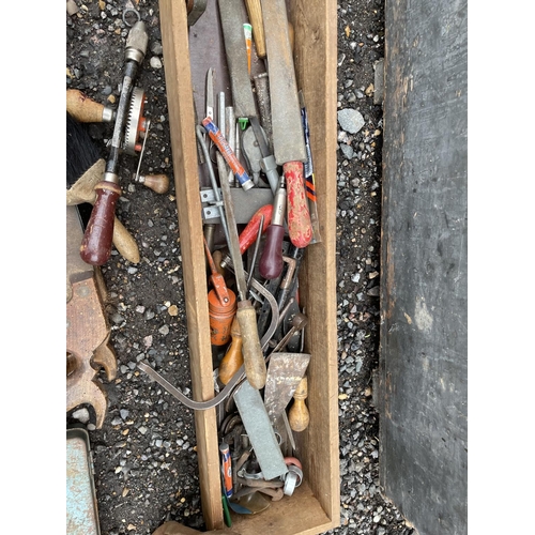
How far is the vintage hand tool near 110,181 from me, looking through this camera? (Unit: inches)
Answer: Estimated at 34.6 in.
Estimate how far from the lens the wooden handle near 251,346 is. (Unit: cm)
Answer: Somewhere near 91.0 cm.
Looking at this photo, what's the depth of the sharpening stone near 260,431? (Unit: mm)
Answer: Around 990 mm.
